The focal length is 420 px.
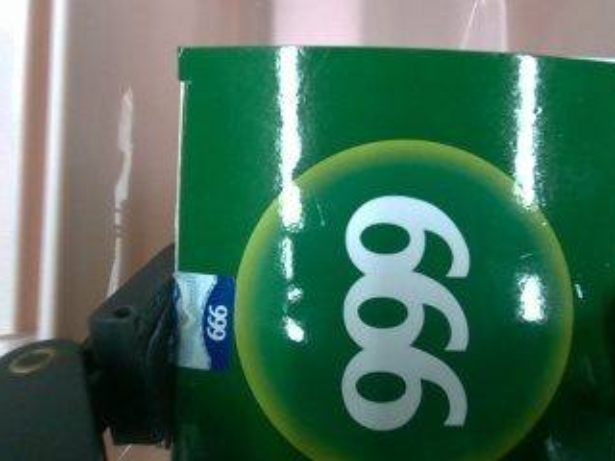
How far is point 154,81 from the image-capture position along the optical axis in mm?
232

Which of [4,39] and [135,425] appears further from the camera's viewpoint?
[4,39]

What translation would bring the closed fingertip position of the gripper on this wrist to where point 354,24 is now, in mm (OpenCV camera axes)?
(6, -117, 109)

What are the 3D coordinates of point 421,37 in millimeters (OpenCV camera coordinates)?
(61, -103, 217)

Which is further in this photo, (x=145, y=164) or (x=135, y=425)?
(x=145, y=164)

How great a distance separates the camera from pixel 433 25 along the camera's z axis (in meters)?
0.216

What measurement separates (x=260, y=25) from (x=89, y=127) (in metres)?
0.108

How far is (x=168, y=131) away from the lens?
22.9 cm

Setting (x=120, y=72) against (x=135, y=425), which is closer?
(x=135, y=425)

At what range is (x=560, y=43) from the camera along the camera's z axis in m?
0.209

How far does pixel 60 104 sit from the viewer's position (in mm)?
236

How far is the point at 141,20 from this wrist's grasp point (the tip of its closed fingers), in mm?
206

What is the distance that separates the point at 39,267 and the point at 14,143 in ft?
0.228

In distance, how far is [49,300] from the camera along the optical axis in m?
0.230

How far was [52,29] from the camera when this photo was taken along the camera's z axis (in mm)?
239

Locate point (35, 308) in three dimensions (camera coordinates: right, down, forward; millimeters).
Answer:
(-144, 41, 231)

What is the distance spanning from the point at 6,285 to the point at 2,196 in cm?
4.8

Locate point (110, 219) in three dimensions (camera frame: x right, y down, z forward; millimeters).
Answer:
(-105, -6, 230)

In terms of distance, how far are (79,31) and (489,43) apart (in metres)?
0.223

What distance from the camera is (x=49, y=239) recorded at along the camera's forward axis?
232mm

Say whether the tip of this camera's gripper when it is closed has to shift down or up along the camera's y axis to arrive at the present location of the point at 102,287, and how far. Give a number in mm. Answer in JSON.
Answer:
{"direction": "down", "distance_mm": 24}

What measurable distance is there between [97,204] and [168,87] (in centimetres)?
7.4

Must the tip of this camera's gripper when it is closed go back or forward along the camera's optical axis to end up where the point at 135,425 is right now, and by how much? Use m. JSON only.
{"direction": "back", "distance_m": 0.041}

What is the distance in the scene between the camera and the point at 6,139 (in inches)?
9.32

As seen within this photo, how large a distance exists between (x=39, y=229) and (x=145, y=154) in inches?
2.73
